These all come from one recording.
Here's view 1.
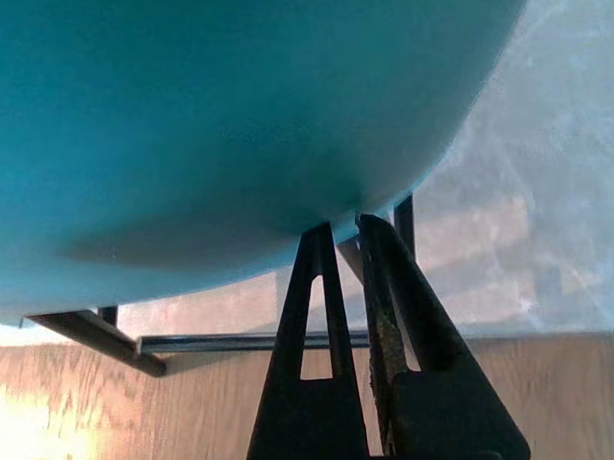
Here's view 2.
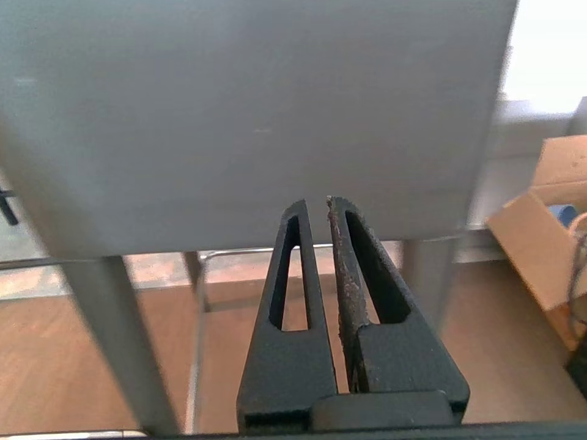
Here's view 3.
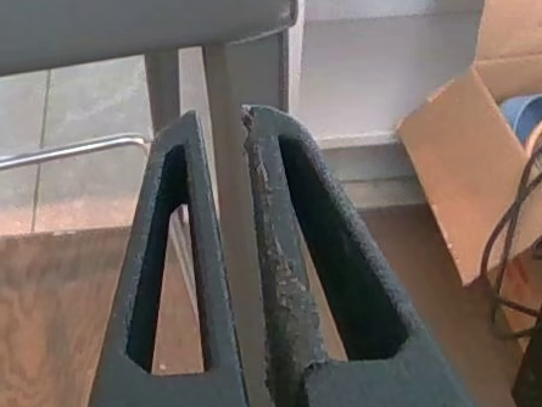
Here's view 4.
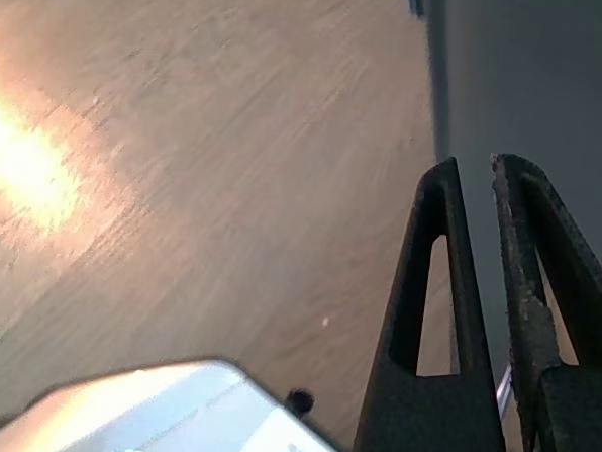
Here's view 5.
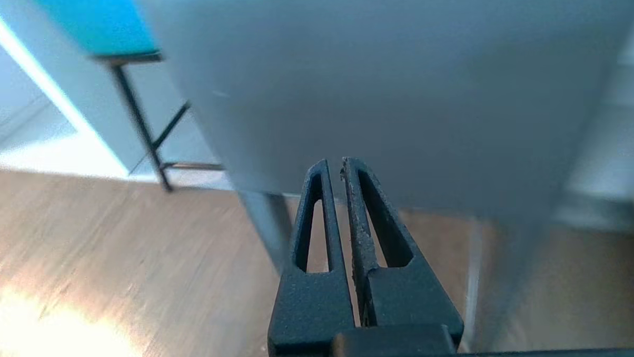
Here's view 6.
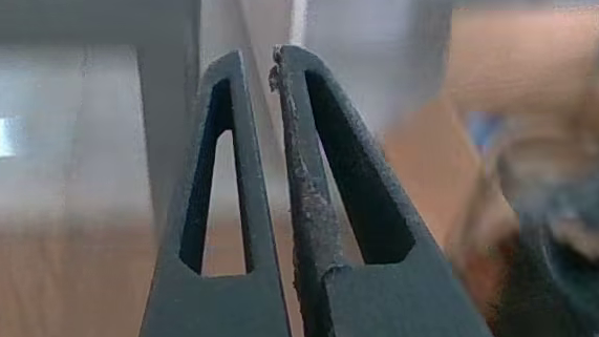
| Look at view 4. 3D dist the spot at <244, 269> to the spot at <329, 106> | 10 inches |
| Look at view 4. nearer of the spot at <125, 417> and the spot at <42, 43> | The spot at <125, 417> |
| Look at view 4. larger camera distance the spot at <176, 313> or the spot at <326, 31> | The spot at <326, 31> |
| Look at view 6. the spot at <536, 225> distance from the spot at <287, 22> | 16 inches |
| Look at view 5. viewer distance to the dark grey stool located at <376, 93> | 11 inches |
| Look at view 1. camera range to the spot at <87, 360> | 30 inches |
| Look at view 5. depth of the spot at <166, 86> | 61 inches |
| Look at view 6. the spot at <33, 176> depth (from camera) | 46 inches |
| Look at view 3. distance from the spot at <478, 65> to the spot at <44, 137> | 27 inches |
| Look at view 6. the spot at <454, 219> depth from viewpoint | 35 inches |
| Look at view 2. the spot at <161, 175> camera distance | 12 inches |
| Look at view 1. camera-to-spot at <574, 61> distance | 31 inches |
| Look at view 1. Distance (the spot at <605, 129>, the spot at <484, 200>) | 8 inches |
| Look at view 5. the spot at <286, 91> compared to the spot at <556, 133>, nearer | The spot at <556, 133> |
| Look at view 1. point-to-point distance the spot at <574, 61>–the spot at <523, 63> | 3 inches |
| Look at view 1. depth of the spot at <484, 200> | 29 inches |
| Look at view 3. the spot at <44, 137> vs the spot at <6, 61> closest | The spot at <6, 61> |
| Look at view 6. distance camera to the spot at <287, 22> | 37 inches |
